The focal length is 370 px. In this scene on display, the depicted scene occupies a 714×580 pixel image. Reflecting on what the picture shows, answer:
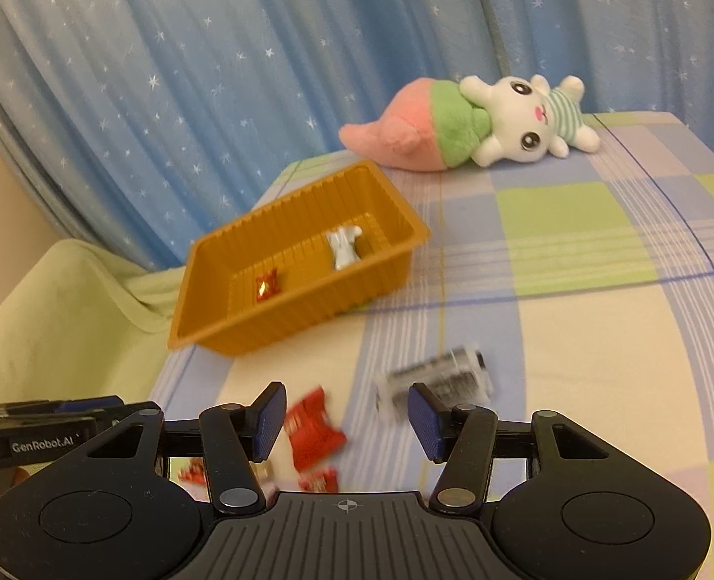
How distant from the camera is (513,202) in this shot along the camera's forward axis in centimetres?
41.3

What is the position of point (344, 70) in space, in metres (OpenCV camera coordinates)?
(-0.022, -0.433, 0.641)

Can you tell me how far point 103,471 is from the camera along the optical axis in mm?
54

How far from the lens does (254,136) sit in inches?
31.21

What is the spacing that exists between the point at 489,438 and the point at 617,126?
2.067 ft

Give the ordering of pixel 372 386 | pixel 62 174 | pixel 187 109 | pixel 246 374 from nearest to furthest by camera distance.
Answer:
1. pixel 372 386
2. pixel 246 374
3. pixel 187 109
4. pixel 62 174

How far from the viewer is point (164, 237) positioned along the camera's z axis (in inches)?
43.04

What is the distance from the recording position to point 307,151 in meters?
0.79

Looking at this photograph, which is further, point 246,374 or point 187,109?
point 187,109

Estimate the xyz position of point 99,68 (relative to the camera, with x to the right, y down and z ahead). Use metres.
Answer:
(-0.702, -0.623, 0.705)

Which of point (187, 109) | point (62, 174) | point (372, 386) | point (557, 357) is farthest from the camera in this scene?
point (62, 174)

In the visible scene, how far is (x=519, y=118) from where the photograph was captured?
0.41m

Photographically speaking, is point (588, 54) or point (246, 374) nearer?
point (246, 374)

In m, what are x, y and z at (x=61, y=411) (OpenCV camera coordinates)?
(-0.205, 0.082, 0.188)

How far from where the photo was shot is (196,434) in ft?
0.27

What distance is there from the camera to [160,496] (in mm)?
51

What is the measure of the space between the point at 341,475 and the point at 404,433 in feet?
0.19

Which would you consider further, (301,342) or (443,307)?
(301,342)

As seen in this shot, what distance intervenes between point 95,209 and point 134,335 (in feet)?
1.53

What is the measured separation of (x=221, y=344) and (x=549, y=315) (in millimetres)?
313

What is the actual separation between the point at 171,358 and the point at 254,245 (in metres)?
0.19

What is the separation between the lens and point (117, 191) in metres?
1.01

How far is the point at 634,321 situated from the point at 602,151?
0.31 metres
